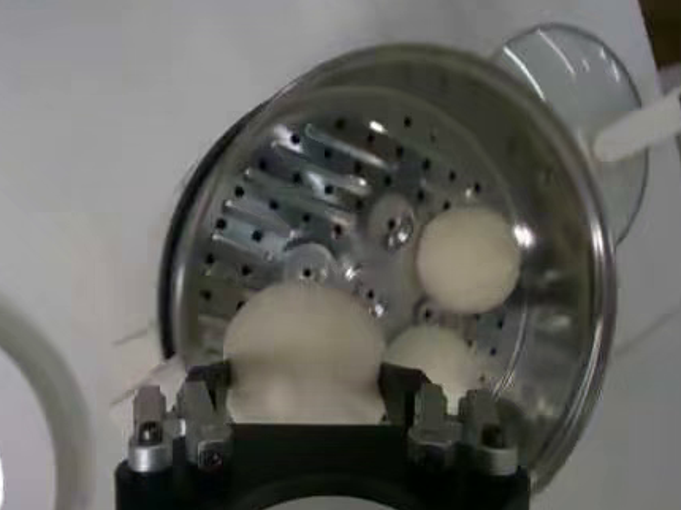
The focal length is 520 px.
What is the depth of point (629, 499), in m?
0.47
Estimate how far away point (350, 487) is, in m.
0.14
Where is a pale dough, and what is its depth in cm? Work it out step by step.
Pixel: (469, 252)
Endpoints: (468, 208), (468, 312)
Apparent span = 312 - 208 = 104 px
True span: about 7.3 cm
Depth = focal length * true span / apparent span = 520 * 7.3 / 104 = 36.5 cm
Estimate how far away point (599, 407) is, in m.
0.60
